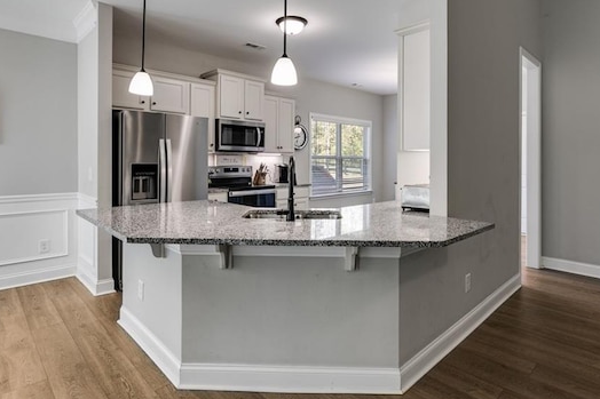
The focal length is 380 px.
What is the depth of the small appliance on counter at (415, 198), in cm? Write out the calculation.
Edge pixels: (400, 198), (429, 198)
True span: about 20.0 cm
Span in pixels = 429 - 400 = 29 px
Distance = focal length * true span / span in pixels = 380 * 20.0 / 29 = 262.1 cm
